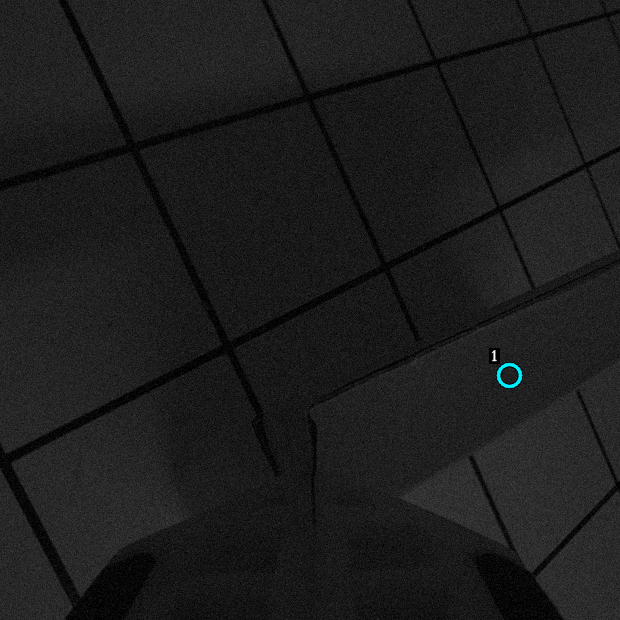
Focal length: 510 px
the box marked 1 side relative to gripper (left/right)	Right
